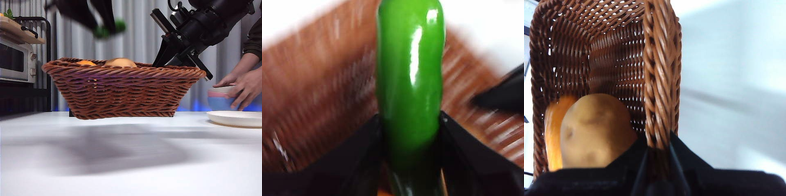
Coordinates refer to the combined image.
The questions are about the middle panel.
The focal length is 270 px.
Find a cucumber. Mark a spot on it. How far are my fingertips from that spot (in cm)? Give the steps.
Where the fingertips would meet: at (411, 120), depth: about 13.3 cm
Cucumber: at (410, 84), depth: about 10.7 cm
Ahead = object depth - fingertip depth = 10.7 - 13.3 = -2.6 cm
Right of the fingertips: about 0.0 cm
Down from the fingertips: about -2.0 cm
Total distance = sqrt(ahead^2 + right^2 + down^2) = sqrt((-2.6)^2 + 0.0^2 + (-2.0)^2) = 3.3 cm
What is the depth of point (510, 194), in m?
0.062
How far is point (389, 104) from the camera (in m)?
0.111
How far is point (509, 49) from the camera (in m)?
0.416
